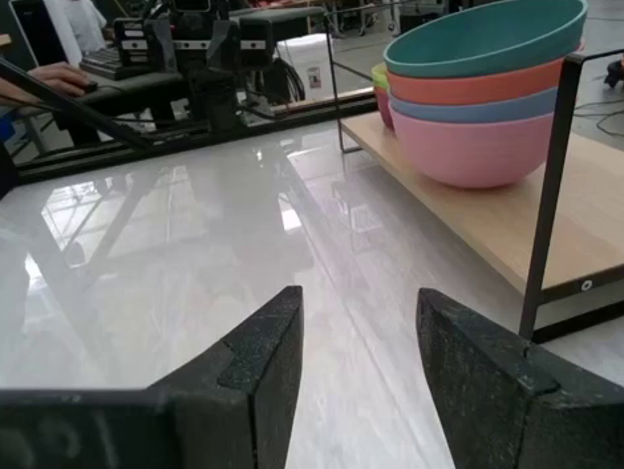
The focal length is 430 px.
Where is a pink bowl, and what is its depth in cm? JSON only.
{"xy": [473, 156], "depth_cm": 34.3}
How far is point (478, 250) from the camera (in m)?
0.325
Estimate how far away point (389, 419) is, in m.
0.261
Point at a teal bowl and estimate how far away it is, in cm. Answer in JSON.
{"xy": [511, 35], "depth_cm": 37.9}
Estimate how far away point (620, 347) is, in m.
0.283
